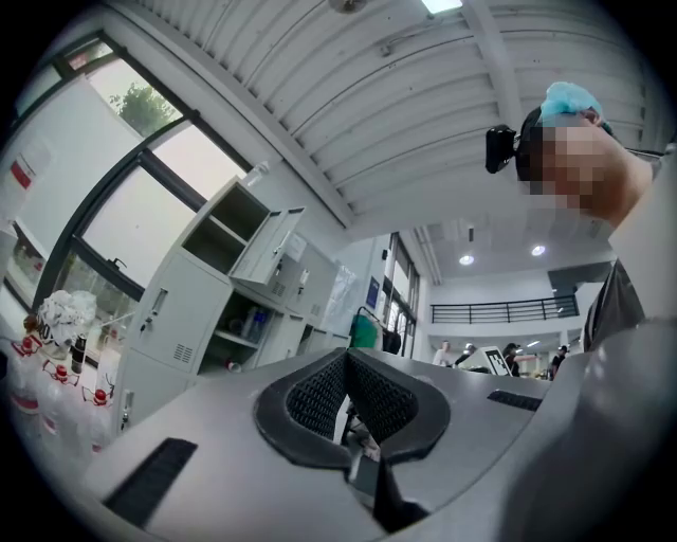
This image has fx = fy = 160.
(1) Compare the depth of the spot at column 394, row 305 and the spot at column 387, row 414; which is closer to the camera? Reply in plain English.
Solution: Looks like the spot at column 387, row 414.
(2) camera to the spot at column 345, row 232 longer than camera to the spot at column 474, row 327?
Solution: No
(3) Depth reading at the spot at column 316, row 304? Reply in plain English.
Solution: Maybe 1.02 meters.
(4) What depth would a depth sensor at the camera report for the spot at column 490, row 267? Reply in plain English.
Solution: That's 4.46 meters.
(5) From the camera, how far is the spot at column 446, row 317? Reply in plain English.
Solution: Close to 5.29 meters.
